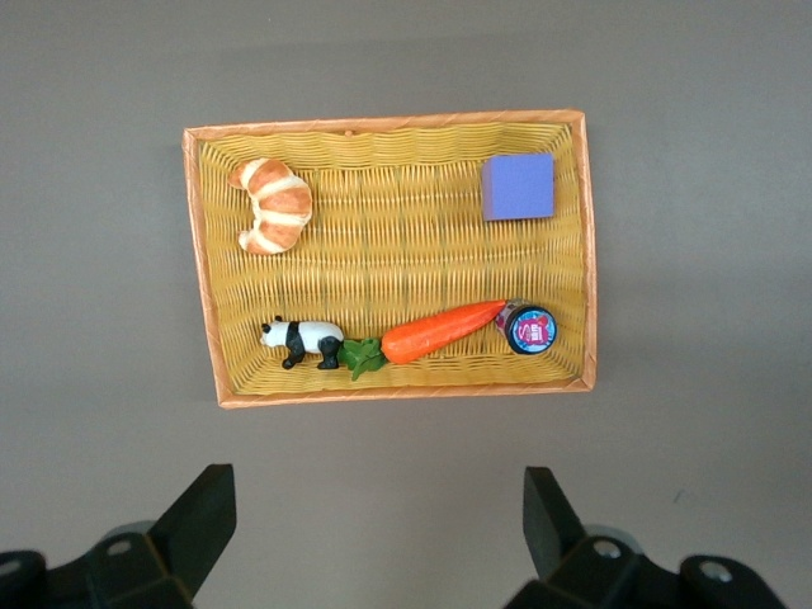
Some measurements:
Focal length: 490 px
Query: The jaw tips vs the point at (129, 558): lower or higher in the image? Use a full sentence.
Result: In the image, the jaw tips appear higher than the point at (129, 558).
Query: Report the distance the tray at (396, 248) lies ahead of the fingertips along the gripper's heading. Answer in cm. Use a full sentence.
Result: The axial distance from the jaws to the tray is 39.3 cm.
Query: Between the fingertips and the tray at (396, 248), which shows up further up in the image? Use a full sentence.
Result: The tray at (396, 248) is further up in the image.
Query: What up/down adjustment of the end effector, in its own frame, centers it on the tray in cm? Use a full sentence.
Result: In the tool frame, the up-or-down offset from the tool line to the tray is 9.7 cm up.
